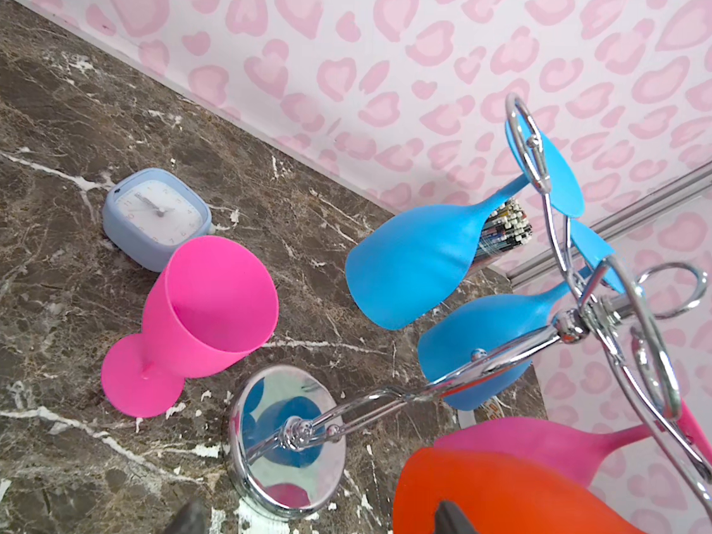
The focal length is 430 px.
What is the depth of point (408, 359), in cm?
63.5
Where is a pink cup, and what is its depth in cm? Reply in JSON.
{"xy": [212, 300], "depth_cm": 33.2}
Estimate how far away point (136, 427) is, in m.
0.374
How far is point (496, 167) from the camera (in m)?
0.758
